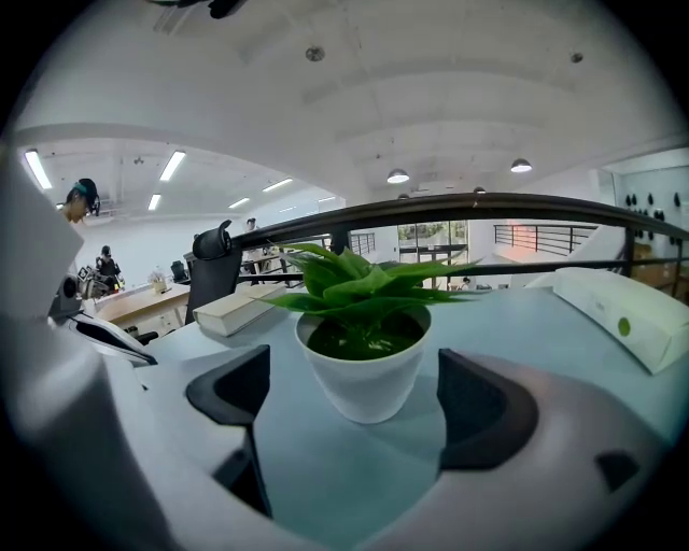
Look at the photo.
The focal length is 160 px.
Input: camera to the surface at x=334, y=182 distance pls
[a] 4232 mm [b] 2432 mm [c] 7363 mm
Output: a
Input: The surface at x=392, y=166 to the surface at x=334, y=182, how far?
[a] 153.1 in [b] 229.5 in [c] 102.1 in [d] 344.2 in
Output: c
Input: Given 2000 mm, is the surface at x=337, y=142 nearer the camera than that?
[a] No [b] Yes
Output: a
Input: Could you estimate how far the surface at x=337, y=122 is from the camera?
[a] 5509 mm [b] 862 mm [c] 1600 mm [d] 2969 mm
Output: d
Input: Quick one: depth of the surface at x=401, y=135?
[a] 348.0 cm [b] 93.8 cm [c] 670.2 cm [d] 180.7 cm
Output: a
